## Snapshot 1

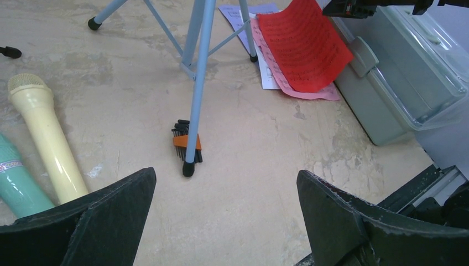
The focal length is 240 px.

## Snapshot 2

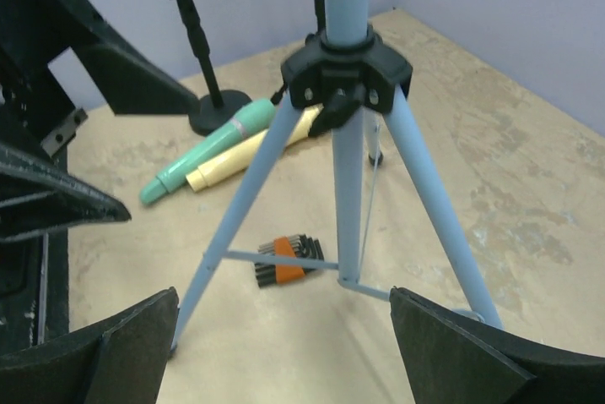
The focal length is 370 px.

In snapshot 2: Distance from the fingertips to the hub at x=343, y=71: 0.104m.
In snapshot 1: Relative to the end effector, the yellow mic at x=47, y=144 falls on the left.
